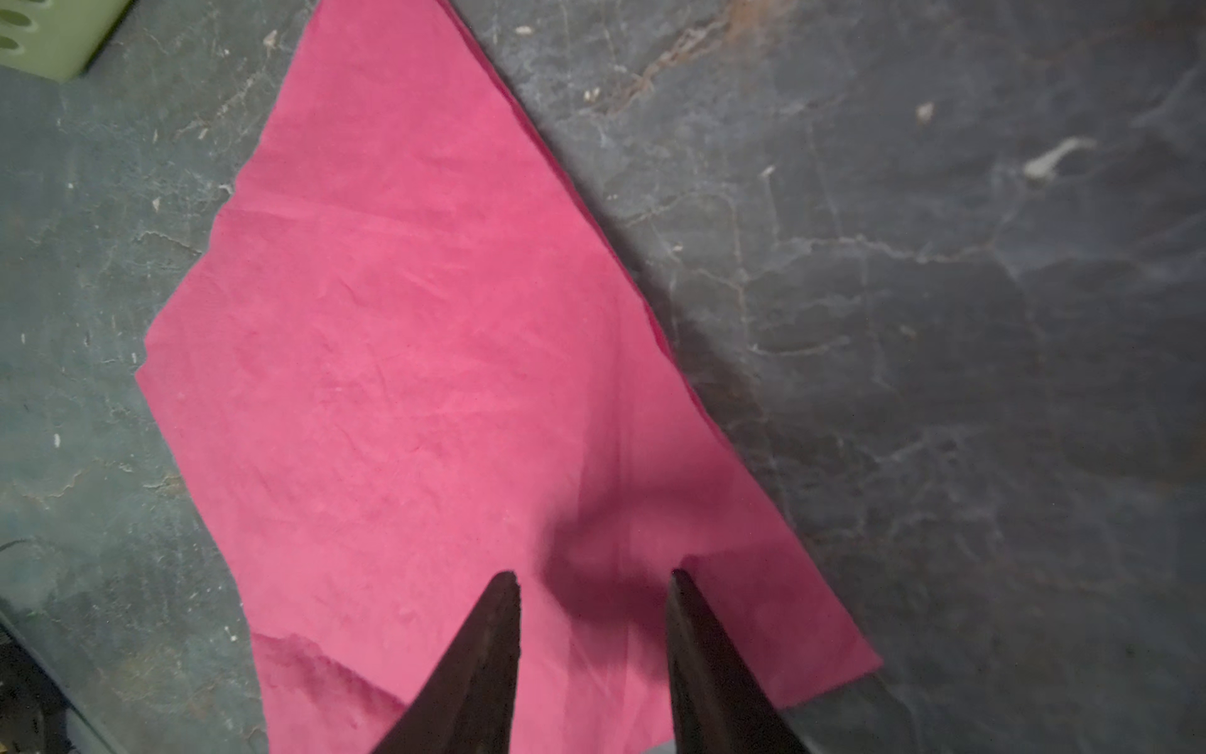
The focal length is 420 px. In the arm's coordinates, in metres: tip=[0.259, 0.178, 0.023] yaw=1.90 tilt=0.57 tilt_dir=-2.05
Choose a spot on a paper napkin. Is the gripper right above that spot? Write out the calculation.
Paper napkin: pixel (424, 366)
Going straight down, the gripper lands at: (600, 583)
Error right in the image ≈ -0.052 m
Error up in the image ≈ 0.047 m
Image right, in the arm's axes = (cos(yaw), sin(yaw)) = (cos(1.90), sin(1.90)) = (-0.323, 0.946)
Image up, in the arm's axes = (-sin(yaw), cos(yaw)) = (-0.946, -0.323)
Move = error right * image right + error up * image up = -0.052 * (-0.323, 0.946) + 0.047 * (-0.946, -0.323) = (-0.028, -0.064) m
Goal = tip + move = (0.259, 0.178) + (-0.028, -0.064) = (0.231, 0.114) m
Length of the move = sqrt((-0.028)^2 + (-0.064)^2) = 0.070 m
Lined up (within 0.02 m)? 0.070 >= 0.02, so no
